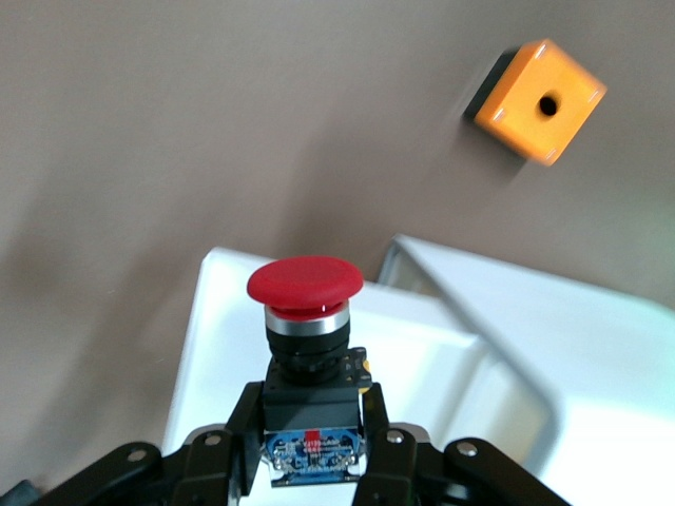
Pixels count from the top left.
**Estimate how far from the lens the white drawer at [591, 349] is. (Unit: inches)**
Roughly 10.6 inches

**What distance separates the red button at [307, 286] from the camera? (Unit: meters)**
Roughly 0.134 meters

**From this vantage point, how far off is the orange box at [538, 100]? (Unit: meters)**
Roughly 0.351 meters

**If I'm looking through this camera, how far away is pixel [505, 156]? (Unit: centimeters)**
Roughly 42.5 centimeters

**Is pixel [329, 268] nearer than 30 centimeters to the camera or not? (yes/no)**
Yes

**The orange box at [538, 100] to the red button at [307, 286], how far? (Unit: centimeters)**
Roughly 31.8 centimeters

